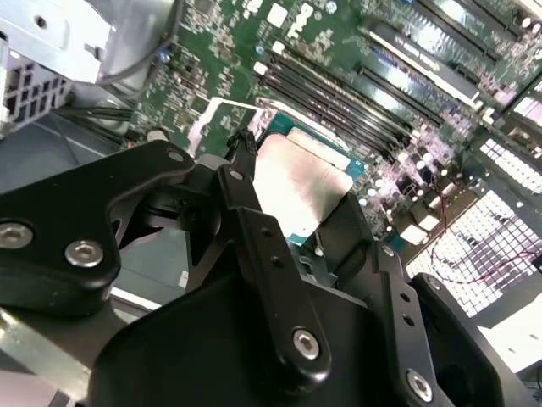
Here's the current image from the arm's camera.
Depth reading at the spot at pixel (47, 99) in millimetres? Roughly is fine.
284 mm.
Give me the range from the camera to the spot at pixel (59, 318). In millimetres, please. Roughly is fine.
62 mm.
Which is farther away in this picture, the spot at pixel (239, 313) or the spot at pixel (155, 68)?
The spot at pixel (155, 68).
